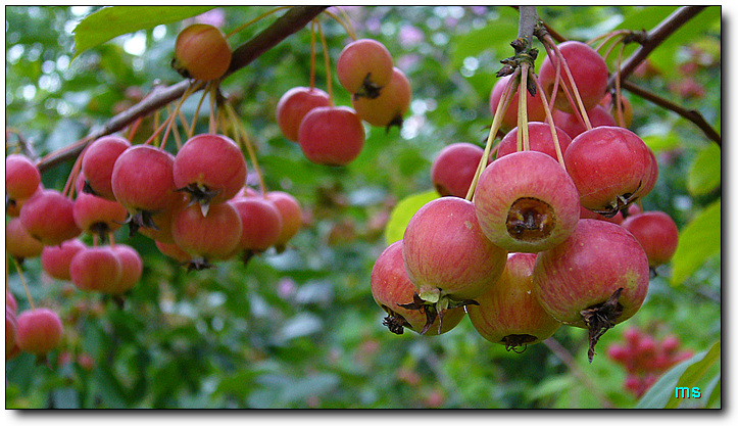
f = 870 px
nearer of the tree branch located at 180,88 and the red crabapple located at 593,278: The red crabapple
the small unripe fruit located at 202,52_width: 2 centimetres
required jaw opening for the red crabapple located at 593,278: 3 centimetres
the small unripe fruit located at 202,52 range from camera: 32 centimetres
